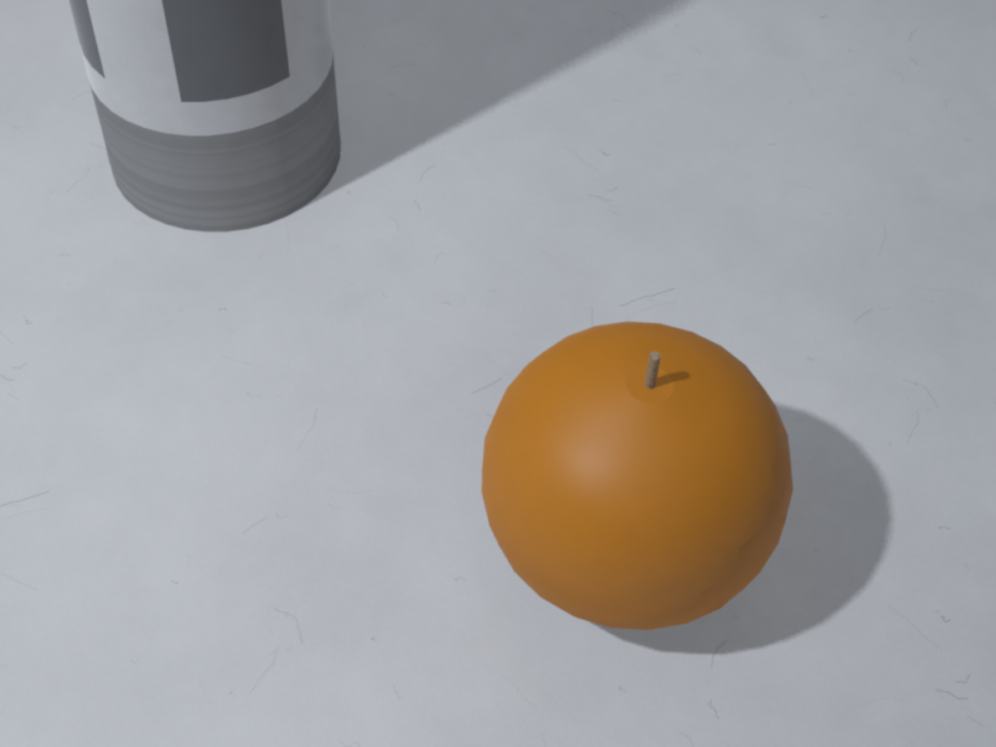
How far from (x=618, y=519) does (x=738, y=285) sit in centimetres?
14.8

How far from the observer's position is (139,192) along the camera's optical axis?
1.468ft

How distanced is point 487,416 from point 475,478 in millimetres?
22

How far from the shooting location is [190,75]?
40.2cm

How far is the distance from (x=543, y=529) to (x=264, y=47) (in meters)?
0.170

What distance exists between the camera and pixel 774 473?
0.327 metres

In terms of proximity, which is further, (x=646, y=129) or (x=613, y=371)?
(x=646, y=129)

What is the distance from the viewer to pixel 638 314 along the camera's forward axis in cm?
43.2

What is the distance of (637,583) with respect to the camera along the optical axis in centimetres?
32.0

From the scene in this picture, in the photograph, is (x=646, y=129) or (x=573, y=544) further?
(x=646, y=129)

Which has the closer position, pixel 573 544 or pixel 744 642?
pixel 573 544

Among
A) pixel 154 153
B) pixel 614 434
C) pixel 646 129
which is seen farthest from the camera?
pixel 646 129

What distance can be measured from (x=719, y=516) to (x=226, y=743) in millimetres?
130

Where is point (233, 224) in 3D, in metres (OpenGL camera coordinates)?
(-0.084, 0.047, -0.449)

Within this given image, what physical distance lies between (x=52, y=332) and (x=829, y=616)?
237mm

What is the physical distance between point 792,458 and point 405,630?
120mm

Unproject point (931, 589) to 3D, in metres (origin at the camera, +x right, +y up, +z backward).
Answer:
(0.114, -0.057, -0.372)

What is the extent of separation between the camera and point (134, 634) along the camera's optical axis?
35.8cm

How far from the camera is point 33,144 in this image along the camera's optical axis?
1.558 ft

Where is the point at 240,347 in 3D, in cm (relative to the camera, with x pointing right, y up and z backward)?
(-7.6, 0.8, -42.0)

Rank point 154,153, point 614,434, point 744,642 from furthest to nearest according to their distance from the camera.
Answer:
1. point 154,153
2. point 744,642
3. point 614,434

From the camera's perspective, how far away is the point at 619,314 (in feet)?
1.416

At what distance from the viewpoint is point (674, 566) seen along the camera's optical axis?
0.317 meters
